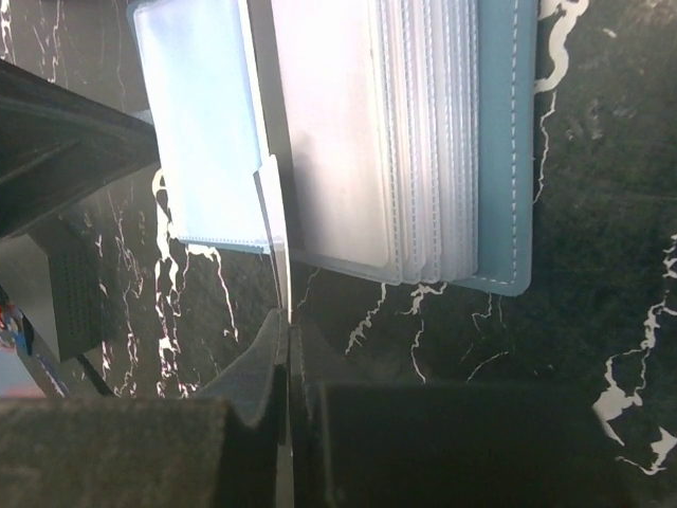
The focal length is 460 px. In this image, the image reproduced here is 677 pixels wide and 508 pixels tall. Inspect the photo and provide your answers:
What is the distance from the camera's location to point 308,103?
132mm

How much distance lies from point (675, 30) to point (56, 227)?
342mm

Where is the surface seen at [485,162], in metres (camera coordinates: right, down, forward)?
(0.035, -0.022, 0.115)

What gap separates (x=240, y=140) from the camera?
0.167 meters

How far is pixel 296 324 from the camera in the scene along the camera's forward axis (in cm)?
12.3

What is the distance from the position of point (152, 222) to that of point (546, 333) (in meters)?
0.192

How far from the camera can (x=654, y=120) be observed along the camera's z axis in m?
0.100

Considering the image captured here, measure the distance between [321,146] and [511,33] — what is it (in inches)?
2.16

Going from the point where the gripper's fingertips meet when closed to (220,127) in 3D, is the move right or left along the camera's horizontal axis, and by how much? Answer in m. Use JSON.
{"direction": "left", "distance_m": 0.029}

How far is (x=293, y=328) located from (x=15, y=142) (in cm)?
13.5

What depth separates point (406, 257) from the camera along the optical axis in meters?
0.122

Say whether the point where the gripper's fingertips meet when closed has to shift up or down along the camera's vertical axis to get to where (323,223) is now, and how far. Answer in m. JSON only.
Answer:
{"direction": "up", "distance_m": 0.030}

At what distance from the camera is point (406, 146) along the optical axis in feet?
0.372

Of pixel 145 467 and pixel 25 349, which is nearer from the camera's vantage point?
pixel 145 467

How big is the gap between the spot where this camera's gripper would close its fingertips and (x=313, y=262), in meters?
0.019

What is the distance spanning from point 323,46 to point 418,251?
60 mm

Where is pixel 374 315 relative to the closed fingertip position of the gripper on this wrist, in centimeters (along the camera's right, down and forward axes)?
(2.7, 0.1, 1.2)

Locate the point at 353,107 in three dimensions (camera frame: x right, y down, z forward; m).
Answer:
(0.004, -0.038, 0.120)

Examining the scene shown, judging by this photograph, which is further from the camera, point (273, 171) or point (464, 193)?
point (273, 171)

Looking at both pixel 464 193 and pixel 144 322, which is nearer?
pixel 464 193

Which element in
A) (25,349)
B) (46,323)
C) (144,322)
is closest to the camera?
(144,322)

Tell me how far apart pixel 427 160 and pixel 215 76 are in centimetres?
9.4

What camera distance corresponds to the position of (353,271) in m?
0.136

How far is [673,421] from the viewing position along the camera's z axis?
0.113m

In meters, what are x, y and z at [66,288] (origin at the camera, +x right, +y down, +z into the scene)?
(-0.192, 0.024, 0.306)

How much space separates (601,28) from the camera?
3.95 inches

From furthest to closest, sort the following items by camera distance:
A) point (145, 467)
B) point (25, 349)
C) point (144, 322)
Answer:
point (25, 349), point (144, 322), point (145, 467)
